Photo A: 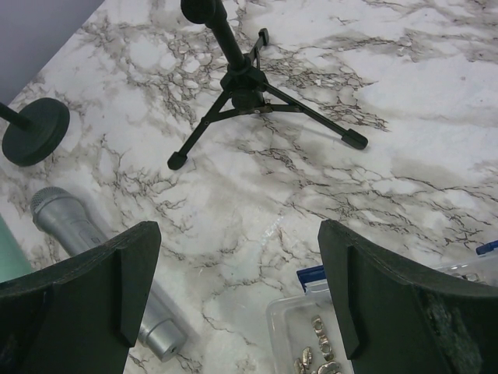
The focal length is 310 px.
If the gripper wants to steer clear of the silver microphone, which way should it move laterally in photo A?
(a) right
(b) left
a
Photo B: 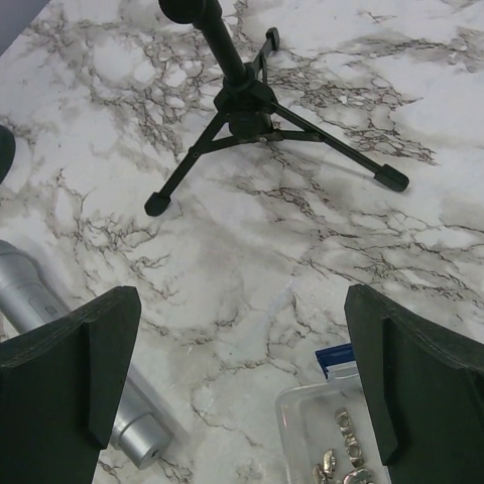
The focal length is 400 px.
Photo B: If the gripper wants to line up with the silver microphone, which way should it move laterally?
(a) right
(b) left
b
